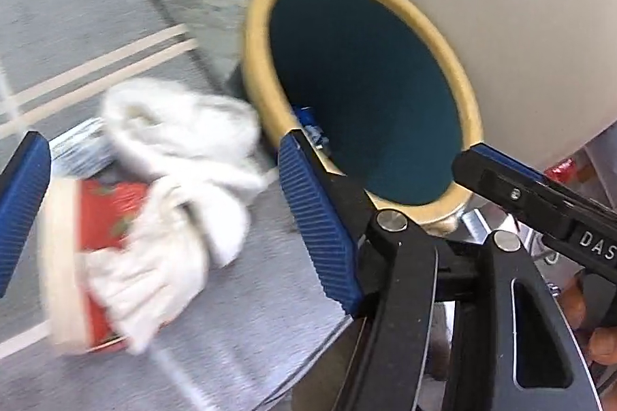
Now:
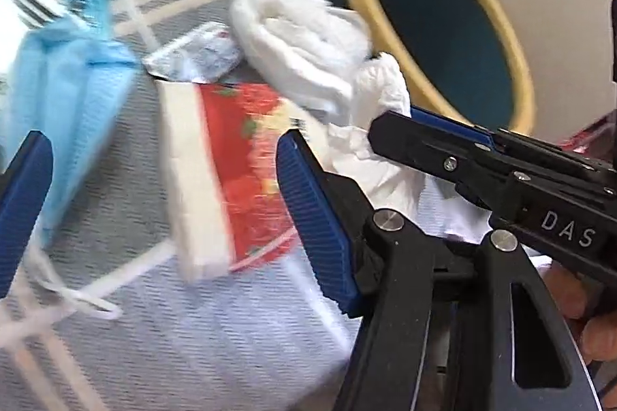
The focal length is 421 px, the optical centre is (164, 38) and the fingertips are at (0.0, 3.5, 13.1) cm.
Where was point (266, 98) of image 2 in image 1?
[134, 197]
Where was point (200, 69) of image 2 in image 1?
[69, 170]
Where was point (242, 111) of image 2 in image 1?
[113, 209]
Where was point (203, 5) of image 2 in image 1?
[84, 100]
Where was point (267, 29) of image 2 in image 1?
[129, 133]
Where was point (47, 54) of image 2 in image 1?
out of view
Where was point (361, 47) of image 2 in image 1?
[241, 138]
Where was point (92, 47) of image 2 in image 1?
out of view
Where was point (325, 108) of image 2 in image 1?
[194, 205]
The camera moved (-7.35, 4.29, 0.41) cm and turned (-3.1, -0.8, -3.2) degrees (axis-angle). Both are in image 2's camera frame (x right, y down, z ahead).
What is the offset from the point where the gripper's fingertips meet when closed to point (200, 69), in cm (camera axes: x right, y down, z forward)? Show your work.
Same point in image 1: (69, 170)
Lens distortion: small
With the camera's turn undone = (69, 170) rotated by (3.1, 0.8, 3.2) degrees = (70, 140)
Shift in x = 70 - 200 = -130 px
Pixels from centre = 70 - 164 = -94 px
Depth = (focal length * move right - pixels from centre * move ahead) / shift = (421 * (-7.35) - (-94) * 0.41) / (-130) = (-3094.35 - (-38.54)) / (-130) = -3055.81 / (-130) = 23.5 cm
Right of the camera = (x - centre x) * depth / focal length = (200 - 164) * 23.5 / 421 = 2.0 cm
Down from the camera = (y - centre y) * depth / focal length = (69 - 38) * 23.5 / 421 = 1.7 cm
Offset = (right, down, depth) - fingertips = (2.0, 1.7, 23.5) - (0.0, 3.5, 13.1) = (2.0, -1.8, 10.4) cm
Between the fingers? no
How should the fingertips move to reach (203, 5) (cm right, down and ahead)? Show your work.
Same point in image 1: (84, 100)
Lens distortion: small
With the camera's turn undone = (84, 100) rotated by (3.1, 0.8, 3.2) degrees = (88, 72)
Shift in x = 88 - 203 = -115 px
Pixels from centre = 88 - 164 = -76 px
Depth = (focal length * move right - pixels from centre * move ahead) / shift = (421 * (-7.35) - (-76) * 0.41) / (-115) = (-3094.35 - (-31.16)) / (-115) = -3063.19 / (-115) = 26.6 cm
Right of the camera = (x - centre x) * depth / focal length = (203 - 164) * 26.6 / 421 = 2.5 cm
Down from the camera = (y - centre y) * depth / focal length = (5 - 38) * 26.6 / 421 = -2.1 cm
Offset = (right, down, depth) - fingertips = (2.5, -2.1, 26.6) - (0.0, 3.5, 13.1) = (2.5, -5.6, 13.5) cm
Between the fingers? no
